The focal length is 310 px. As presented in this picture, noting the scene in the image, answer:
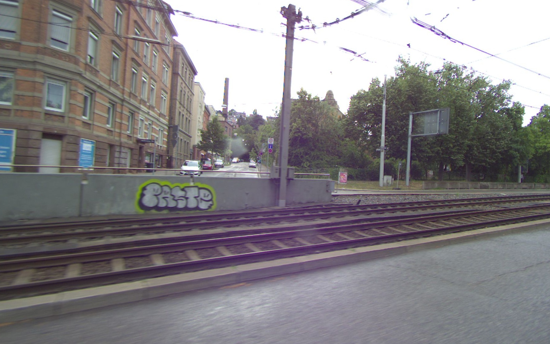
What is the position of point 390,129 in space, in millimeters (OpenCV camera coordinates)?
(12409, -4401, 33079)

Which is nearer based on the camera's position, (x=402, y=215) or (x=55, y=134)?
(x=402, y=215)

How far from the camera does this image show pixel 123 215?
9.60 meters

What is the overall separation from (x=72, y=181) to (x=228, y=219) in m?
5.04

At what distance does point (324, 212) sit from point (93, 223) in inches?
266

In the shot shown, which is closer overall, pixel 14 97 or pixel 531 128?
pixel 14 97

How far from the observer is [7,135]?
16823 mm

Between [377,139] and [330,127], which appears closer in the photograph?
[377,139]

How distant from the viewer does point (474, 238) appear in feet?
22.6

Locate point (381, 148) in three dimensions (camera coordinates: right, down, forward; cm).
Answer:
(1019, -213, 2963)

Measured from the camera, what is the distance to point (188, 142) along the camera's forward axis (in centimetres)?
5169

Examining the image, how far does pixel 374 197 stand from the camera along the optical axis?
50.9 feet

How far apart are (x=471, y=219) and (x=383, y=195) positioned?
6005 mm

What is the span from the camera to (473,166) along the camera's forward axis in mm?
48298

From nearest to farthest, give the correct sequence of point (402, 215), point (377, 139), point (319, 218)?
1. point (319, 218)
2. point (402, 215)
3. point (377, 139)

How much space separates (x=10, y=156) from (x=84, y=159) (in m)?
3.84

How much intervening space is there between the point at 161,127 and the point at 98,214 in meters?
29.2

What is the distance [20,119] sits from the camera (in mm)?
16985

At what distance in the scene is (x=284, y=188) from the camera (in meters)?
13.1

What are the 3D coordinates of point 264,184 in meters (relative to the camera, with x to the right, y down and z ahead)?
(-0.44, 0.50, 12.95)

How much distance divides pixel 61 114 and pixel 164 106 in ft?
64.3

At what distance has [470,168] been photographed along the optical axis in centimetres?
4916

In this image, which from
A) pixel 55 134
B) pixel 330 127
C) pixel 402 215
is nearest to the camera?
pixel 402 215
